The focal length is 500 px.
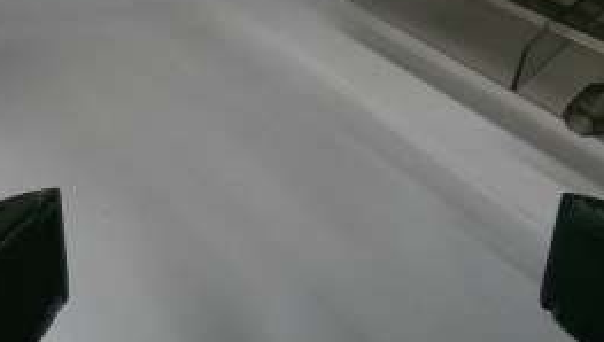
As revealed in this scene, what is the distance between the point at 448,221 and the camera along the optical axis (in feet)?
0.54

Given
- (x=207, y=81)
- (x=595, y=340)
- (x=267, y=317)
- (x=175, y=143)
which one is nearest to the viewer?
(x=595, y=340)

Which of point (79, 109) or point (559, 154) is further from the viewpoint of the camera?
point (79, 109)

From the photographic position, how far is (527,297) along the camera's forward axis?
0.15 metres

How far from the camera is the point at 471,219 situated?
0.16 meters

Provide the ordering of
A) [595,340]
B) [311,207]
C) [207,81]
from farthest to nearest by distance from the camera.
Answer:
[207,81]
[311,207]
[595,340]

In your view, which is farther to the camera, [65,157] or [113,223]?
[65,157]

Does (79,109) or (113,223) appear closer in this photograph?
(113,223)

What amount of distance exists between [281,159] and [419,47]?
0.08m

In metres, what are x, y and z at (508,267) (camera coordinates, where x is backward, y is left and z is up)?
(-0.154, -0.060, -0.028)

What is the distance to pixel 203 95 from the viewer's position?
0.685ft

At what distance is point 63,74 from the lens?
0.741 feet

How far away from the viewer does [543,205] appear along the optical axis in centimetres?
16.5

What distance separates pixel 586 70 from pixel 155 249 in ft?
0.45

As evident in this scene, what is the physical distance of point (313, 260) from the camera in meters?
0.16

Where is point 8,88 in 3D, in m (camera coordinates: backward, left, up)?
(-0.224, 0.140, 0.039)

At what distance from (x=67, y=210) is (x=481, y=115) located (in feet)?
0.51

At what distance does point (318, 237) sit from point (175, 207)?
52 millimetres

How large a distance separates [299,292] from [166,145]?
81 mm

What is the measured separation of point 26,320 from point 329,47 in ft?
0.57

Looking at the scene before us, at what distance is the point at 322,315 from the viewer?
149 mm

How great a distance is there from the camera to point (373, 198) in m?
0.17

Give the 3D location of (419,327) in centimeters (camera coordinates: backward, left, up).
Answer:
(-14.5, -3.3, -4.4)
